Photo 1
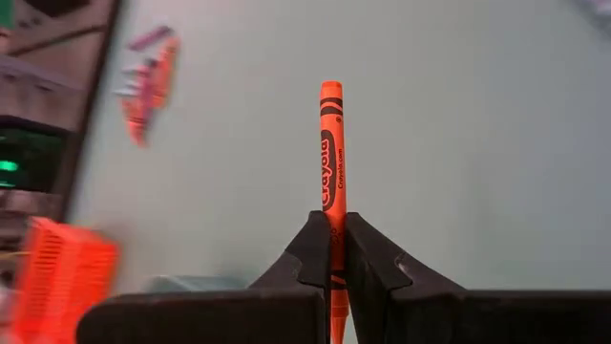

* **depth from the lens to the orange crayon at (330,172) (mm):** 102
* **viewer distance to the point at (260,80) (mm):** 295
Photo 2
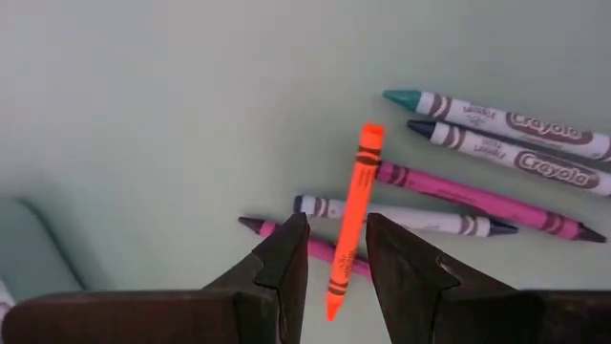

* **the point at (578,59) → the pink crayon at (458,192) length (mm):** 60
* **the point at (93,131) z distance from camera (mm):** 154
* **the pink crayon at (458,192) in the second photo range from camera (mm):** 124
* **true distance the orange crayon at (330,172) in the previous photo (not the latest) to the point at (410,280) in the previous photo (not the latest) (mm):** 47
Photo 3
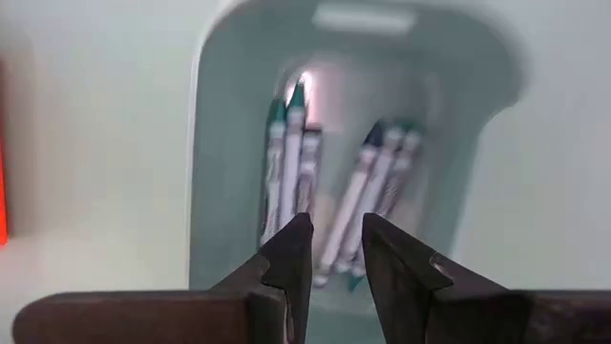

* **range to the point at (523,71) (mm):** 139
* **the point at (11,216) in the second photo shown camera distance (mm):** 165
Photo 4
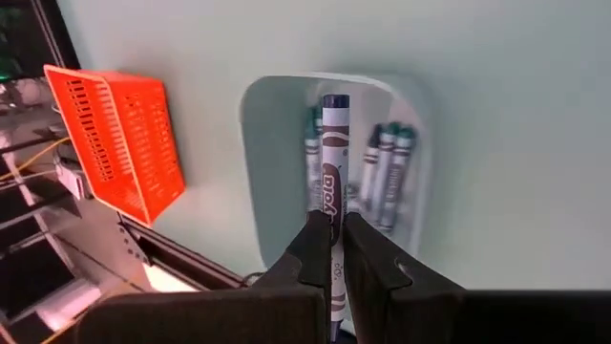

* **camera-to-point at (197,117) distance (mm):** 304
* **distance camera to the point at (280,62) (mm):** 219
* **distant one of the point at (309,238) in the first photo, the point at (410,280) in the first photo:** point at (309,238) in the first photo
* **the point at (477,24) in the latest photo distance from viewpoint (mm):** 142
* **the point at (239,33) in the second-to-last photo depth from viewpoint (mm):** 153
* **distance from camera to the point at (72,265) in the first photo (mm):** 341
